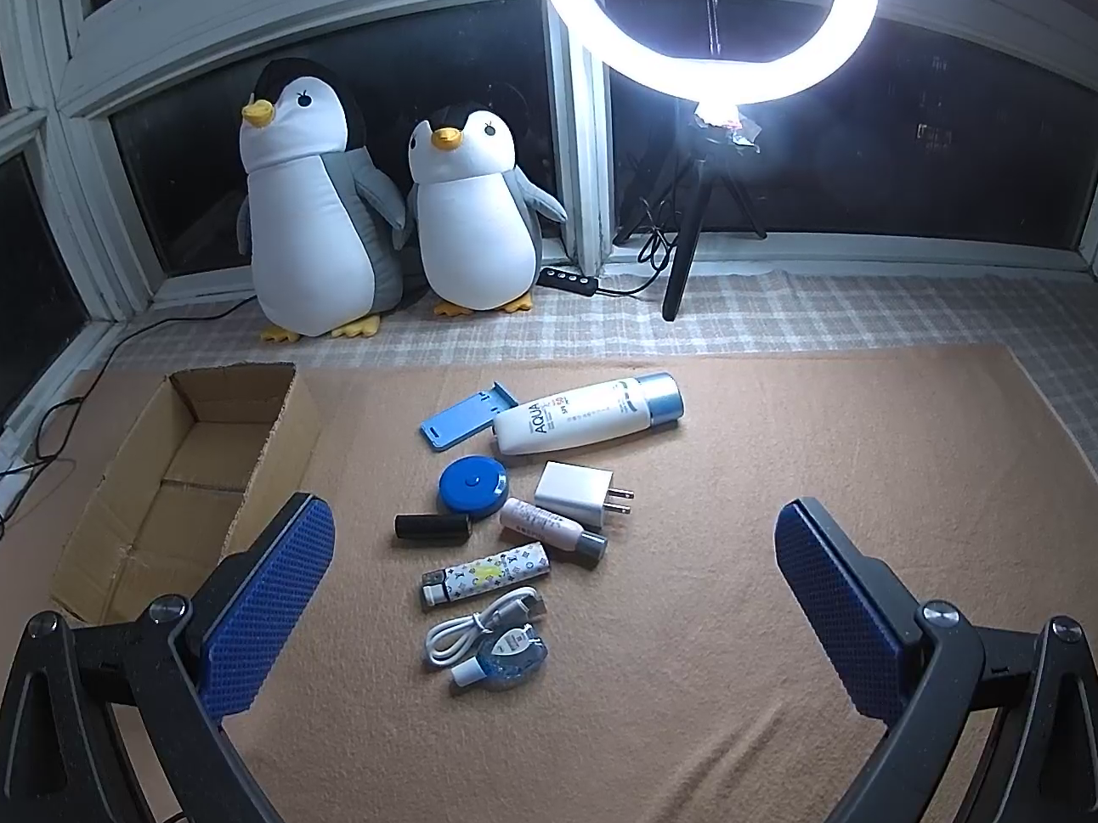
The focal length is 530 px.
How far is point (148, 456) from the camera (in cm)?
36.0
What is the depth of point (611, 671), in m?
0.26
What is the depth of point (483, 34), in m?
0.47
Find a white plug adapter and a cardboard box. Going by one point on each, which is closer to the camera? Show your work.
White plug adapter: at (580, 494), depth ≈ 33.3 cm
Cardboard box: at (217, 448), depth ≈ 40.3 cm
Comparison: 33.3 < 40.3
Answer: white plug adapter
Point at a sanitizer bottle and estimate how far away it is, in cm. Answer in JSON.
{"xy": [514, 656], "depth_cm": 25.4}
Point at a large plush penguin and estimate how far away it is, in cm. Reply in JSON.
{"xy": [325, 268], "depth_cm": 48.7}
